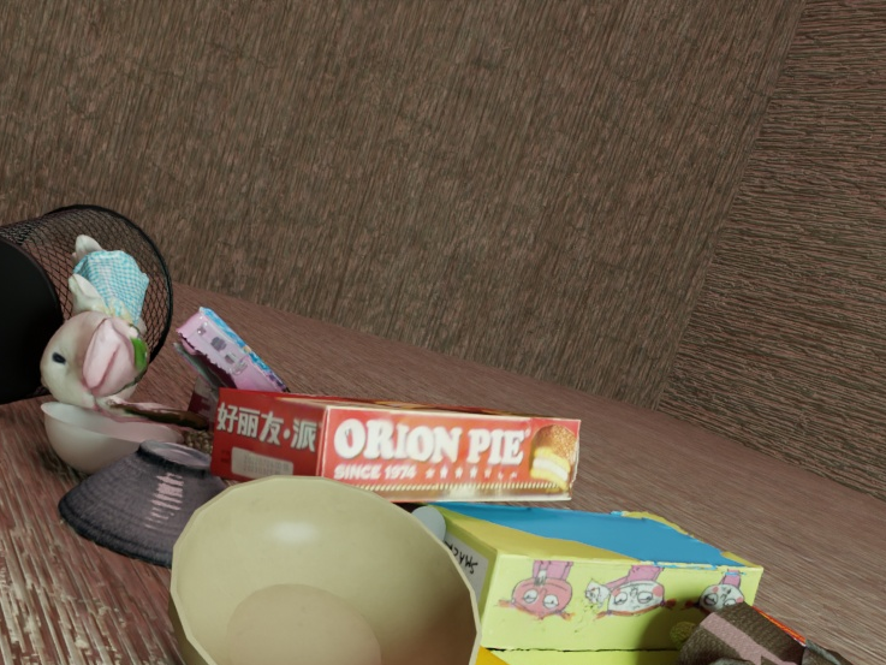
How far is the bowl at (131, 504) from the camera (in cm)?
74.1
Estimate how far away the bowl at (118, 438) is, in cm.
84.1
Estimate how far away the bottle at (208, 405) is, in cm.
94.7
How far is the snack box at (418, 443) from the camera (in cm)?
73.6
